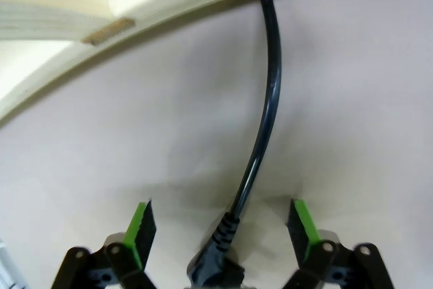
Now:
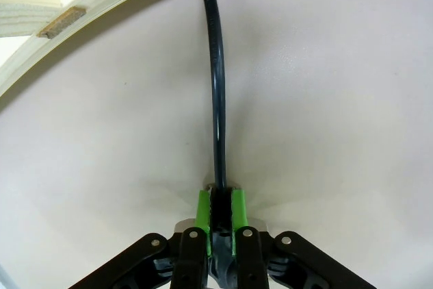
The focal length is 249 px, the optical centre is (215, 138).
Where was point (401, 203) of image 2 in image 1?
[418, 239]
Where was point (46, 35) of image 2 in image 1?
[91, 42]
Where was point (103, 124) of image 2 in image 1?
[136, 134]
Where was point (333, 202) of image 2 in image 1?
[354, 233]
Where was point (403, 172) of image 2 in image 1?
[424, 209]
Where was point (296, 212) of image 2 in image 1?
hidden
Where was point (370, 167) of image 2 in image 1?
[393, 202]
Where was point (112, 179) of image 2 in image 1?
[139, 188]
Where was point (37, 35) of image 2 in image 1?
[82, 41]
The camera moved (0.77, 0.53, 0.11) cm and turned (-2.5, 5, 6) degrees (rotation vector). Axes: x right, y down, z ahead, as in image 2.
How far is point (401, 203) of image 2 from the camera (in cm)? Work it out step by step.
Same point in image 1: (418, 239)
Lens distortion: too large to triangulate
Depth ≈ 14.9 cm
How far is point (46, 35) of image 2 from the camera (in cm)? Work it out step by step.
Same point in image 1: (91, 42)
Lens distortion: too large to triangulate
Depth ≈ 7.7 cm
